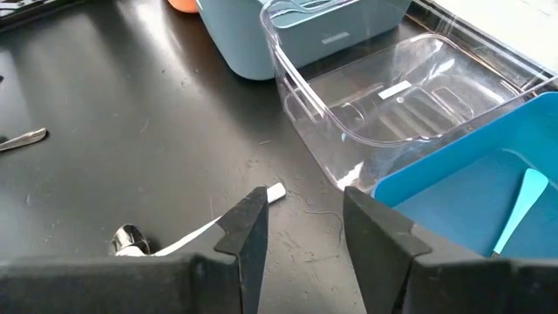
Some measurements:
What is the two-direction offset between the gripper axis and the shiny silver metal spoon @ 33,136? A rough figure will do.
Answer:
29cm left / 4cm down
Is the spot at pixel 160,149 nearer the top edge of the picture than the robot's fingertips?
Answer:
yes
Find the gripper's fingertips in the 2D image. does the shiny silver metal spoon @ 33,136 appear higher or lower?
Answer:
higher
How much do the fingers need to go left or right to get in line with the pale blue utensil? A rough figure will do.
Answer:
22cm right
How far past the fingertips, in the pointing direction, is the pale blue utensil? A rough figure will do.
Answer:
13cm
